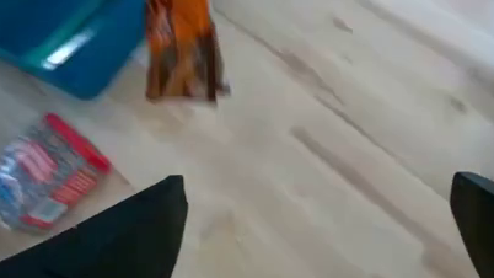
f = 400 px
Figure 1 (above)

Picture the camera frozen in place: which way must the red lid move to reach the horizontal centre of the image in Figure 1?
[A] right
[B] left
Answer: [A] right
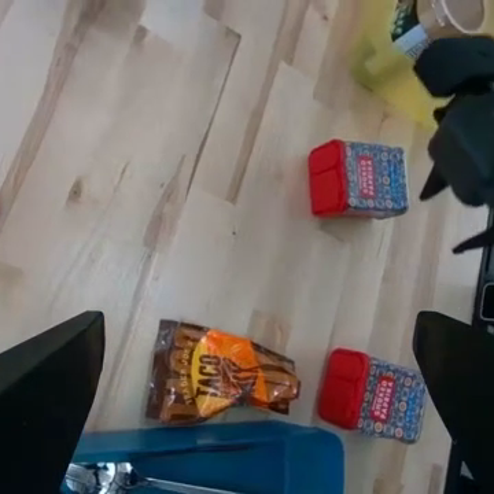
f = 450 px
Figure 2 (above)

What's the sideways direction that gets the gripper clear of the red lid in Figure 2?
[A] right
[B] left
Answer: [B] left
